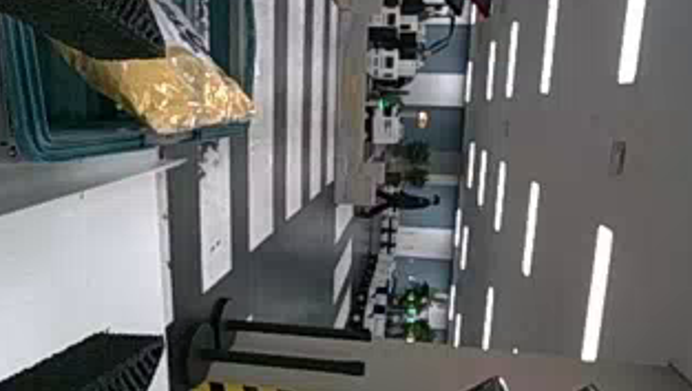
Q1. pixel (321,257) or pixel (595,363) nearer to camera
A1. pixel (595,363)

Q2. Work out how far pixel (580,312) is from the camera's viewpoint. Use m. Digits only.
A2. 4.40

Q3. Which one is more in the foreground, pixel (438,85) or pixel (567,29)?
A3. pixel (567,29)

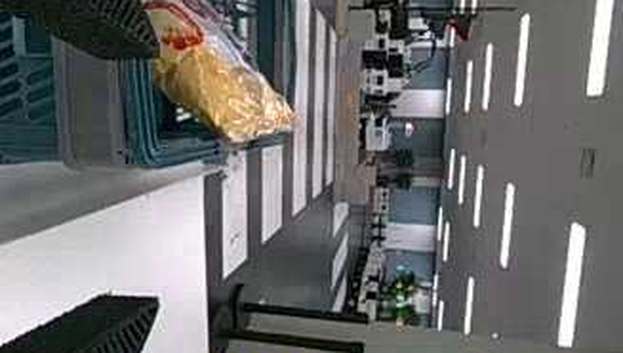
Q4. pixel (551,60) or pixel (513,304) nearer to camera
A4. pixel (551,60)

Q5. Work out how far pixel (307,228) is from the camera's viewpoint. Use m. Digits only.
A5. 4.91

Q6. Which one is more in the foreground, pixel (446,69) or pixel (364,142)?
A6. pixel (364,142)

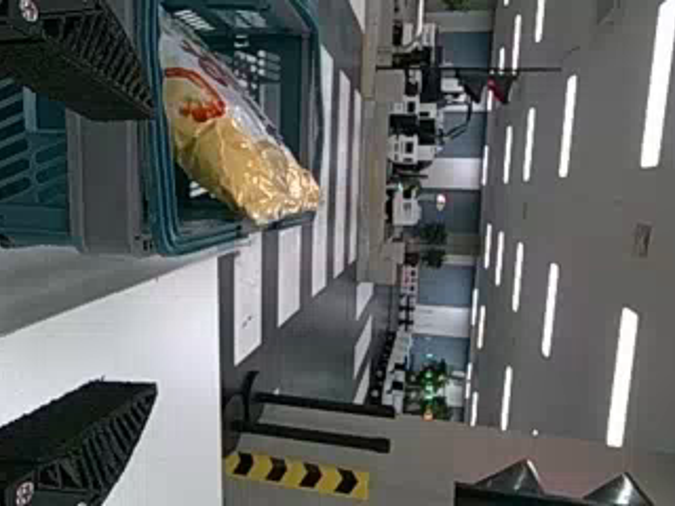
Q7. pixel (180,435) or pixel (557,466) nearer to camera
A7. pixel (180,435)

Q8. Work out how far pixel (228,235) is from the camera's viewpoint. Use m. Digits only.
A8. 0.28

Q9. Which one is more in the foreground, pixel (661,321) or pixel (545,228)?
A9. pixel (661,321)

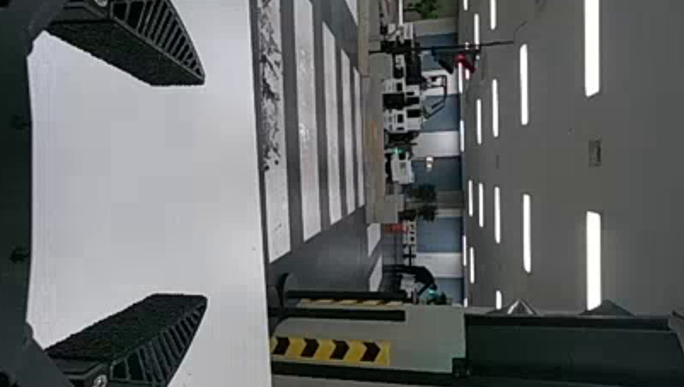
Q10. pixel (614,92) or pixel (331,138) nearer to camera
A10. pixel (614,92)

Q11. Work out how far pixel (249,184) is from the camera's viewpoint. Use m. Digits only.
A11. 0.59

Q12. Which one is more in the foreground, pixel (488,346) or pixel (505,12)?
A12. pixel (488,346)

